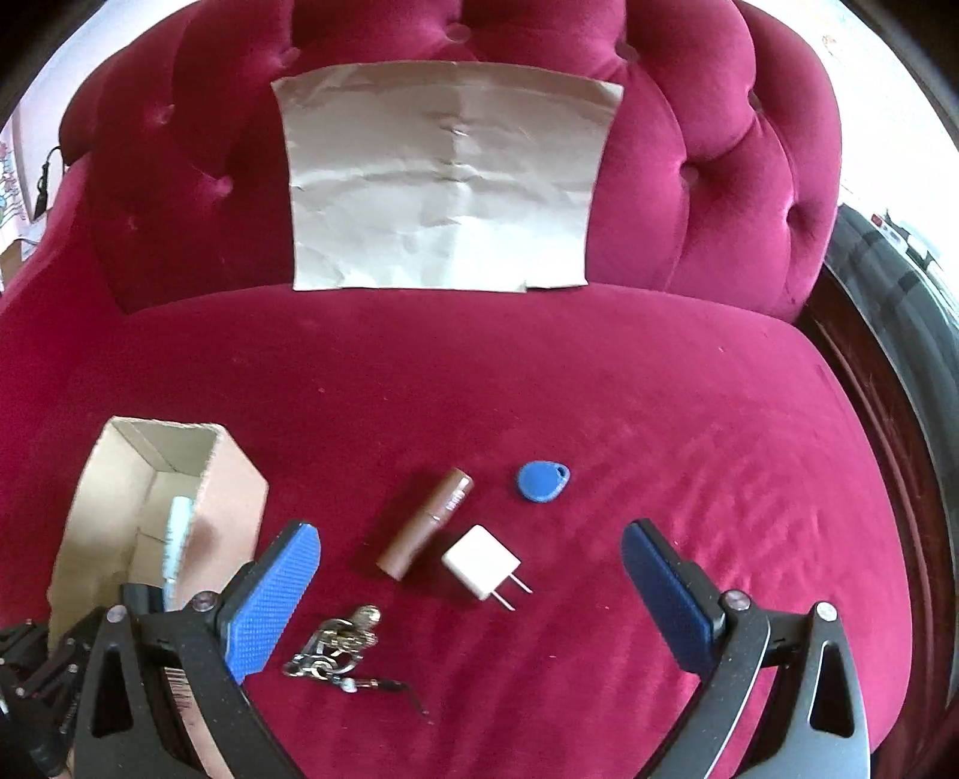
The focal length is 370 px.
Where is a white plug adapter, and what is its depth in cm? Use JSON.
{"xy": [483, 563], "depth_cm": 17.6}
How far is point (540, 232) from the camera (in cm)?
33.7
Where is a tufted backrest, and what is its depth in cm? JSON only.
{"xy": [718, 149], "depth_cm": 26.0}
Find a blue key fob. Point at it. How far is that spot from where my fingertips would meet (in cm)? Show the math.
Where the fingertips would meet: pixel (476, 517), depth ≈ 12.9 cm
Blue key fob: pixel (543, 479), depth ≈ 22.4 cm
Ahead = object depth - fingertip depth = 22.4 - 12.9 = 9.5 cm
Right of the fingertips ≈ 4.2 cm
Down from the fingertips ≈ 0.3 cm
Straight-line distance = √(ahead² + right² + down²) = √(9.5² + 4.2² + 0.3²) = 10.4 cm
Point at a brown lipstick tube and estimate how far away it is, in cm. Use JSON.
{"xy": [427, 524], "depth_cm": 19.7}
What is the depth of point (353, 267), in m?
0.348
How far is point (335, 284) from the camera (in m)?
0.351
